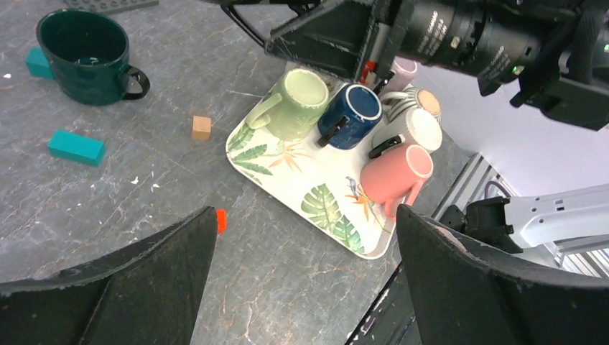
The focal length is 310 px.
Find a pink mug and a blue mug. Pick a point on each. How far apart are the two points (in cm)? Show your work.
Pink mug: at (394, 175), depth ≈ 49.1 cm
Blue mug: at (352, 116), depth ≈ 49.2 cm
Offset across the image ≈ 11.5 cm
Depth offset = 49.2 - 49.1 = 0.1 cm
Straight-line distance = √(offset across the image² + depth offset²) = √(11.5² + 0.1²) = 11.5 cm
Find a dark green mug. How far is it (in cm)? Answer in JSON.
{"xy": [83, 39], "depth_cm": 39.8}
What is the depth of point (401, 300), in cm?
49.2
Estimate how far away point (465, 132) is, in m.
0.750
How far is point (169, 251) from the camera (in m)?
0.098
